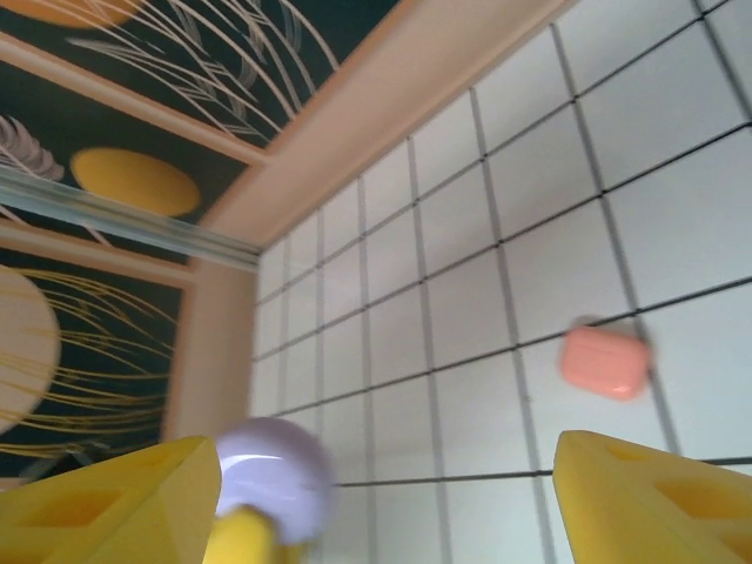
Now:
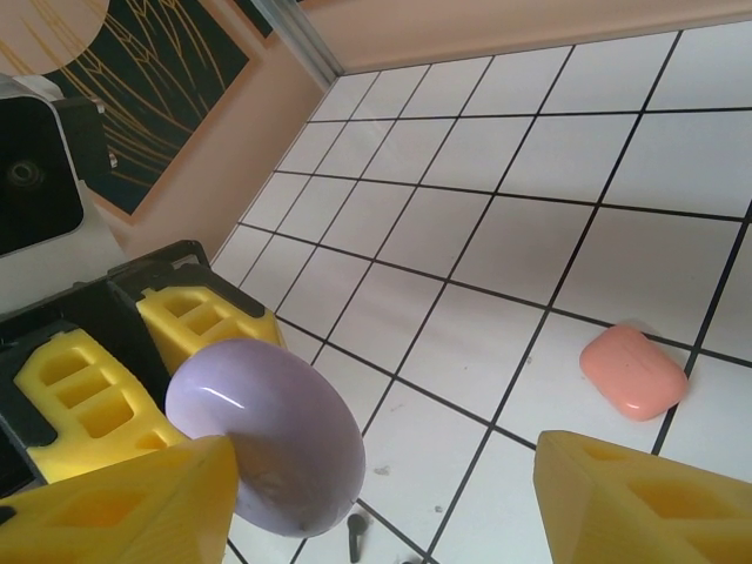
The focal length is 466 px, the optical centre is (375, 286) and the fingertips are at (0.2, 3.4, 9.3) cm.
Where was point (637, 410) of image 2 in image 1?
[623, 390]
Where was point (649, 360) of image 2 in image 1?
[607, 344]
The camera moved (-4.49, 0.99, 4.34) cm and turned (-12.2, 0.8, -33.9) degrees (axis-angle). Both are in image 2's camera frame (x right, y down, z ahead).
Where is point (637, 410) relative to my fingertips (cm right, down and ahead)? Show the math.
In image 1: (623, 390)
Lens distortion: small
Corrected for the turn = (623, 390) rotated by (12.2, -0.8, 33.9) degrees = (536, 405)
Disparity in x = 536 - 637 = -101 px
Pixels from centre = 536 - 375 = 161 px
Depth = (focal length * move right - pixels from centre * move ahead) / disparity = (466 * (-4.49) - 161 * 4.34) / (-101) = (-2092.34 - 698.74) / (-101) = -2791.08 / (-101) = 27.6 cm
Right of the camera: about 15.7 cm
Down from the camera: about 7.4 cm
From the fingertips = (right, down, depth) - fingertips = (15.7, 7.4, 27.6) - (0.2, 3.4, 9.3) = (15.5, 4.0, 18.3) cm
Between the fingers? no
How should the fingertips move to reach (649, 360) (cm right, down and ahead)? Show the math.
In image 1: (607, 344)
Lens distortion: small
Corrected for the turn = (607, 344) rotated by (12.2, -0.8, 33.9) degrees = (551, 363)
Disparity in x = 551 - 649 = -98 px
Pixels from centre = 551 - 375 = 176 px
Depth = (focal length * move right - pixels from centre * move ahead) / disparity = (466 * (-4.49) - 176 * 4.34) / (-98) = (-2092.34 - 763.84) / (-98) = -2856.18 / (-98) = 29.1 cm
Right of the camera: about 17.3 cm
Down from the camera: about 4.6 cm
From the fingertips = (right, down, depth) - fingertips = (17.3, 4.6, 29.1) - (0.2, 3.4, 9.3) = (17.1, 1.2, 19.8) cm
Between the fingers? no
